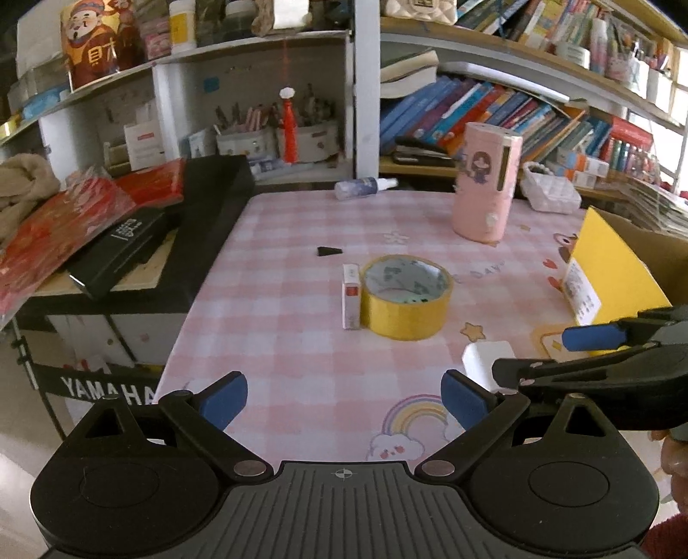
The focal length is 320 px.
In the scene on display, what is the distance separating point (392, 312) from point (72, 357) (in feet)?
3.665

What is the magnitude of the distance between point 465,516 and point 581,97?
3.339ft

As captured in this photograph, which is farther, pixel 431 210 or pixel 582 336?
pixel 431 210

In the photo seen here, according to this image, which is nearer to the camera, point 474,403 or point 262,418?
point 474,403

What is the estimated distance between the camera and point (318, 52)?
615mm

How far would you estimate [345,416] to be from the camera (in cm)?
23.5

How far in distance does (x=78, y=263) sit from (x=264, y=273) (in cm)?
26.9

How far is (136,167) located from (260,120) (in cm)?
31.9

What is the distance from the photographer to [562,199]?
510 millimetres

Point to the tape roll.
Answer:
(405,296)

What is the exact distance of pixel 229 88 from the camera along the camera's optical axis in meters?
0.670

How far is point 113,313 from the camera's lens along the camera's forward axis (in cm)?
35.4

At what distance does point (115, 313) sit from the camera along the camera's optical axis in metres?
0.354

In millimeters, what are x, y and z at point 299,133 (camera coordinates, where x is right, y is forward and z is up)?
(-102, 645, 363)

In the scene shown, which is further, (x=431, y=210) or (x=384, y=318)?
(x=431, y=210)

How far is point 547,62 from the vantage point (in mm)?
415

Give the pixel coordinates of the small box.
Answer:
(351,296)

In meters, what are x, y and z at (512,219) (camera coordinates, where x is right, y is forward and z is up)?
(0.294, 0.501, 0.136)

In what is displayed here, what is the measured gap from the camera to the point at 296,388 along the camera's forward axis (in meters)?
0.254

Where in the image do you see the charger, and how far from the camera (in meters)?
(484, 361), 0.240 meters
